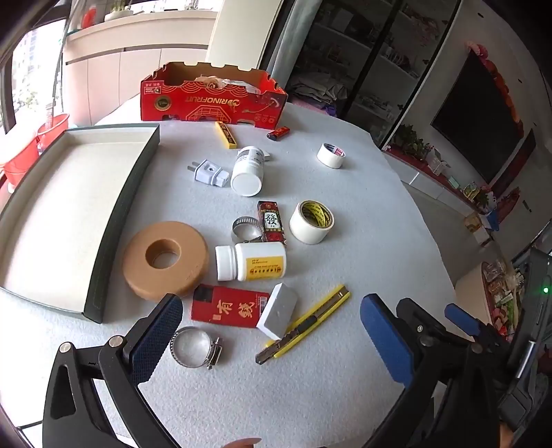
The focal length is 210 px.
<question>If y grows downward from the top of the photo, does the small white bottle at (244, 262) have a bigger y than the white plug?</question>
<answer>yes</answer>
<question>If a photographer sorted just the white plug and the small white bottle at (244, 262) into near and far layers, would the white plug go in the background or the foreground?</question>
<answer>the background</answer>
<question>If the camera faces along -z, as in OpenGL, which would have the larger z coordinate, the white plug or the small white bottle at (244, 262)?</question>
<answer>the small white bottle</answer>
